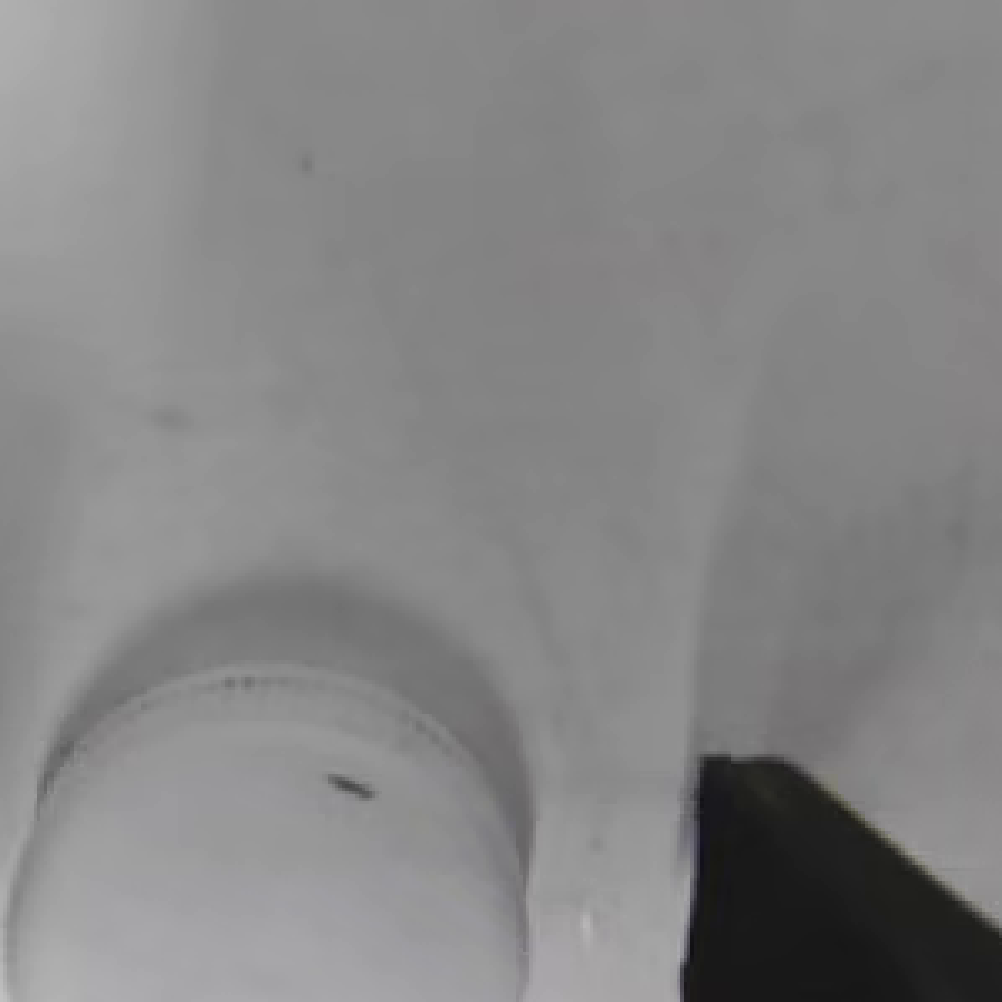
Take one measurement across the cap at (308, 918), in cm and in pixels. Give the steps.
True size ~ 3.9 cm
Endpoints: (11, 918), (524, 918)
Apparent size = 524 - 11 = 513 px
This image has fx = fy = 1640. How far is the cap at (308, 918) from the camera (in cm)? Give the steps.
Depth = focal length * true size / apparent size = 1640 * 3.9 / 513 = 12.5 cm
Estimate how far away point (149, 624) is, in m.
0.117
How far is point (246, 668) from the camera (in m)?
0.117
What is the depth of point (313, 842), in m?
0.121
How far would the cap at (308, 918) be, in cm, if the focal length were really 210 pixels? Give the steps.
Depth = focal length * true size / apparent size = 210 * 3.9 / 513 = 1.6 cm
